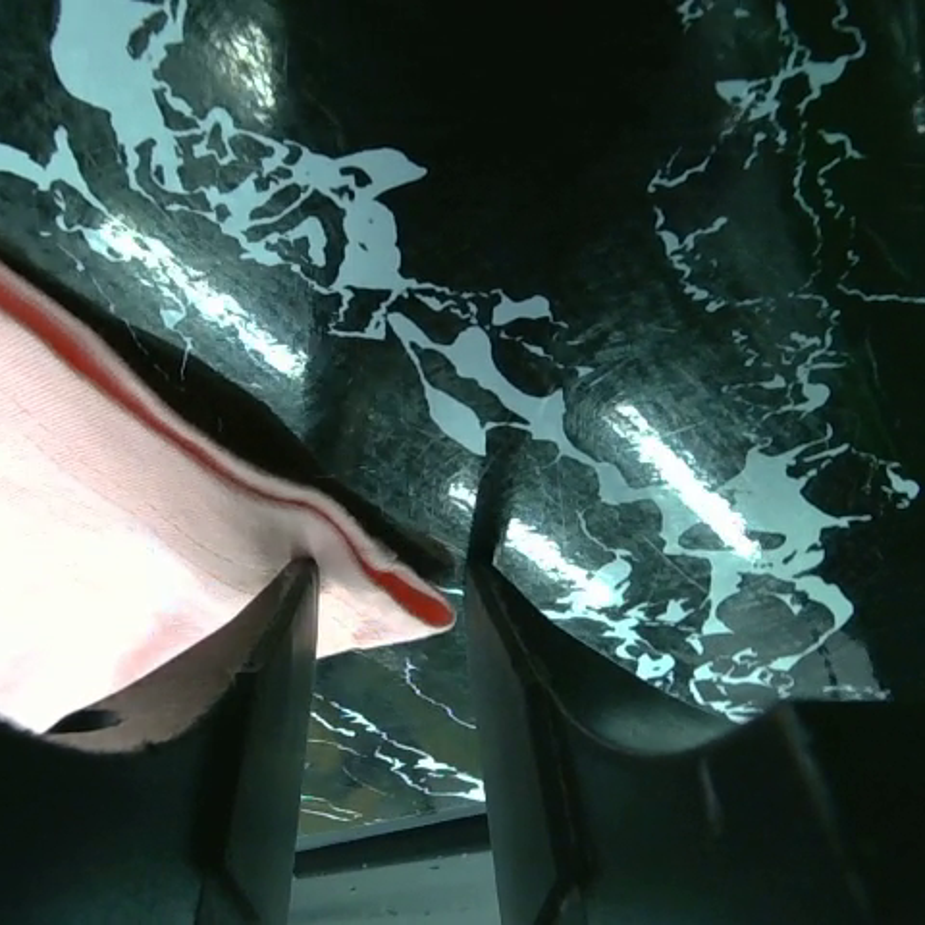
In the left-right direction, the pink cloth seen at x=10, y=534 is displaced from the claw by 3.0 inches left.
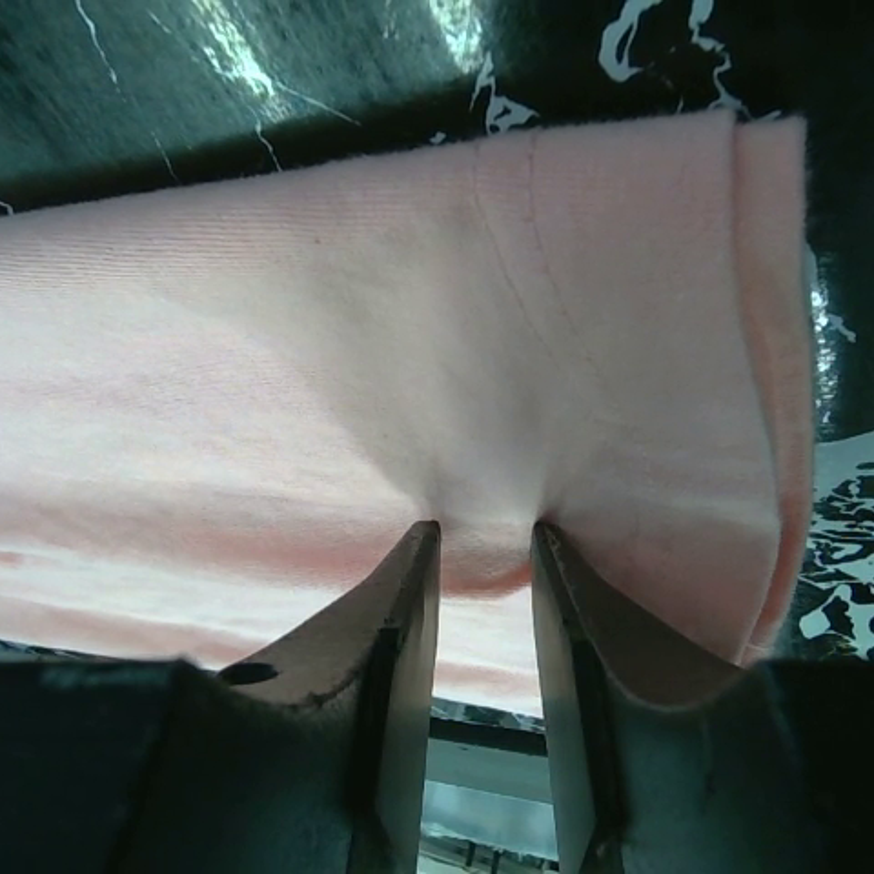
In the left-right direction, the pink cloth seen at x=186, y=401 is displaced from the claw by 2.3 inches left.
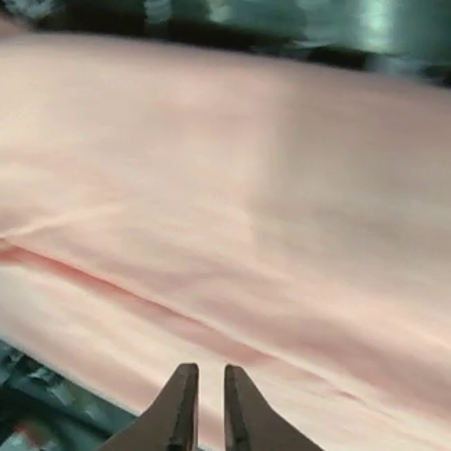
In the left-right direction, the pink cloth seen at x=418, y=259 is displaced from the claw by 2.3 inches right.
